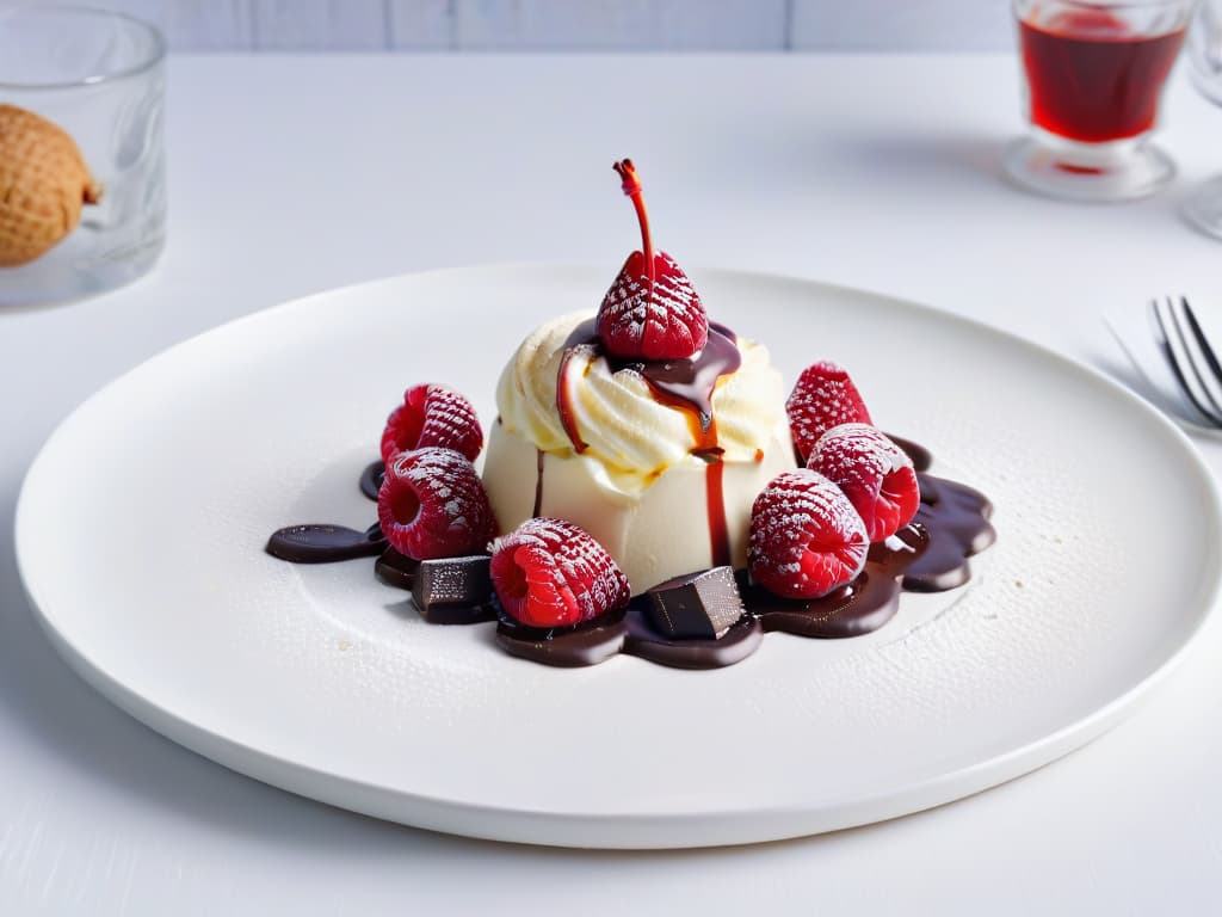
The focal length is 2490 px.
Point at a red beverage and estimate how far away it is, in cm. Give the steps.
Pixel: (1096, 77)
Opposite edges: (1026, 71), (1165, 81)
Size in pixels = √((1165 - 1026)² + (81 - 71)²) = 139 px
Physical size ≈ 4.2 cm
Depth = focal length · physical size / size in pixels = 2490 · 4.2 / 139 = 75.2 cm
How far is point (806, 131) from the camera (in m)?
0.829
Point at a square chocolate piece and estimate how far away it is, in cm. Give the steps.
Pixel: (696, 604)
Opposite edges: (649, 615), (740, 596)
Size in pixels = √((740 - 649)² + (615 - 596)²) = 93 px
Physical size ≈ 1.9 cm
Depth = focal length · physical size / size in pixels = 2490 · 1.9 / 93 = 50.9 cm
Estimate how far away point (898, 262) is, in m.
0.724
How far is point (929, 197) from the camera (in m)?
0.772
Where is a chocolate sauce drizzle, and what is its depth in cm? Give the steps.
Pixel: (633, 628)
Opposite edges: (276, 555), (966, 570)
Size in pixels = √((966 - 276)² + (570 - 555)²) = 690 px
Physical size ≈ 14.3 cm
Depth = focal length · physical size / size in pixels = 2490 · 14.3 / 690 = 51.6 cm
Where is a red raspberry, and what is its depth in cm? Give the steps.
Pixel: (649, 299)
Opposite edges: (624, 159), (661, 357)
Size in pixels = √((661 - 624)² + (357 - 159)²) = 201 px
Physical size ≈ 4.2 cm
Depth = focal length · physical size / size in pixels = 2490 · 4.2 / 201 = 52.0 cm
